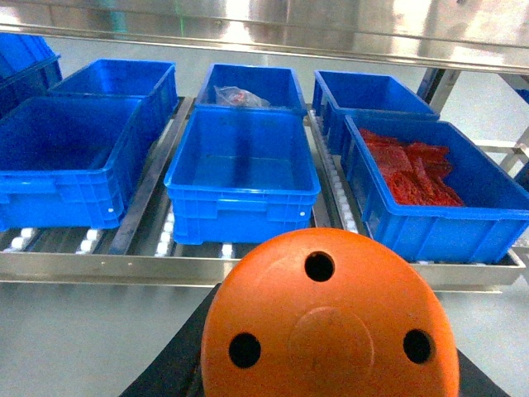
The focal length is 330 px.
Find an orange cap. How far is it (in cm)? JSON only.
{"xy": [322, 313], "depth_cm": 6.9}
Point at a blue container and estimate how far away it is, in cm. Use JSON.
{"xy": [478, 231], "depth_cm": 74.9}
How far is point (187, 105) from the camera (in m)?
1.385
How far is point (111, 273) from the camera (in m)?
0.727
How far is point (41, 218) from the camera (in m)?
0.749
